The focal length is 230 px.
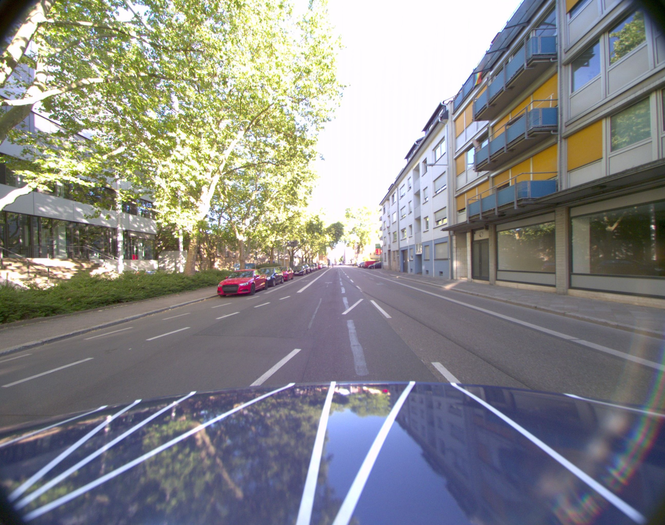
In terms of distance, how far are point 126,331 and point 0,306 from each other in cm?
302

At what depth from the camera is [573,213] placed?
8.60 meters

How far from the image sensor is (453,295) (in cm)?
1144

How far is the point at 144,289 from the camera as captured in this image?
10.9m

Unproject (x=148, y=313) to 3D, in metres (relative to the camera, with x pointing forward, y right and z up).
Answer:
(8.66, -6.86, -1.80)

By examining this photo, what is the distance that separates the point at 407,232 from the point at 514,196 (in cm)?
1945

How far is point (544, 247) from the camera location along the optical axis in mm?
12746

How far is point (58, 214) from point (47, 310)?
1776 cm

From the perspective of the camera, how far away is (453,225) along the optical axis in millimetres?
17110

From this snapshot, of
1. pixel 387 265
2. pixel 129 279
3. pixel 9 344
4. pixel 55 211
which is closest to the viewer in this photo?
pixel 9 344

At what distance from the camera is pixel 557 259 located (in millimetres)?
9157

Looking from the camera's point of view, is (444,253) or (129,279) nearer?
(129,279)

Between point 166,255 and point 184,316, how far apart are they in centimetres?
3562

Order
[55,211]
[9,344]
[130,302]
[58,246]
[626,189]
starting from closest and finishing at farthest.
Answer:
1. [9,344]
2. [626,189]
3. [130,302]
4. [58,246]
5. [55,211]

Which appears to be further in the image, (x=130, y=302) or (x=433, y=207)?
(x=433, y=207)

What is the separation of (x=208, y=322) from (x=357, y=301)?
5654mm

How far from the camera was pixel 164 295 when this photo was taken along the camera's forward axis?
11.8 m

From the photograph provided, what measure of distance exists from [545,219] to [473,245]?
5.13 meters

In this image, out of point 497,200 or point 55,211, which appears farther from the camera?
point 55,211

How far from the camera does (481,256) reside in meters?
14.2

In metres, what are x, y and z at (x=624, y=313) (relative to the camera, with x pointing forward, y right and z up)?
(6.54, 8.15, -1.36)

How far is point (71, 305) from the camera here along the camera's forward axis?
314 inches

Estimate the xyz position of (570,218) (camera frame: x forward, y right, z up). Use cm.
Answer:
(872, 884, 173)
